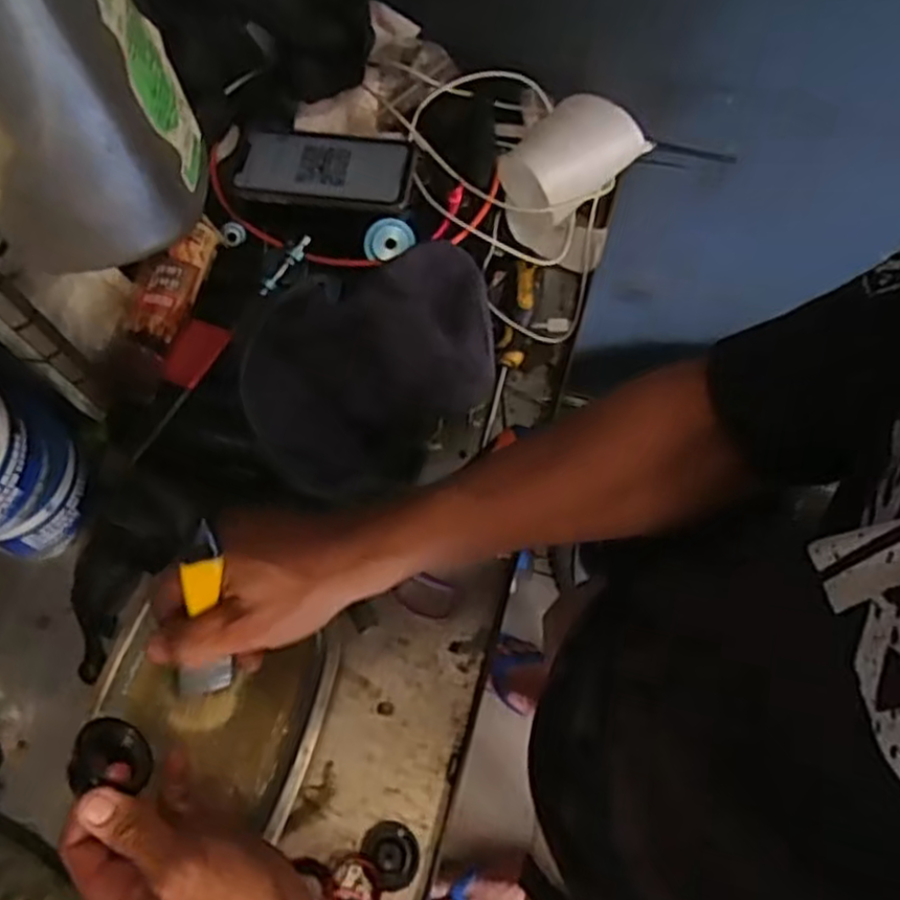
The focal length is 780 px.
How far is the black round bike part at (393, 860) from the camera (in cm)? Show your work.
Opposite edges: (389, 820), (389, 892)
Physical size across the line of sight ≈ 4.7 cm
Size in pixels = 892 - 820 = 72 px
Distance = focal length × physical size / size in pixels = 780 × 4.7 / 72 = 50.9 cm
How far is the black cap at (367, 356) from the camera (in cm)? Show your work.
Opposite edges: (373, 269), (373, 498)
Physical size across the line of sight ≈ 17.1 cm
Size in pixels = 498 - 269 = 229 px
Distance = focal length × physical size / size in pixels = 780 × 17.1 / 229 = 58.2 cm
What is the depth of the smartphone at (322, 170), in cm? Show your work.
Opposite edges: (238, 168), (410, 180)
Physical size across the line of sight ≈ 14.4 cm
Size in pixels = √((410 - 238)² + (180 - 168)²) = 172 px
Distance = focal length × physical size / size in pixels = 780 × 14.4 / 172 = 65.3 cm
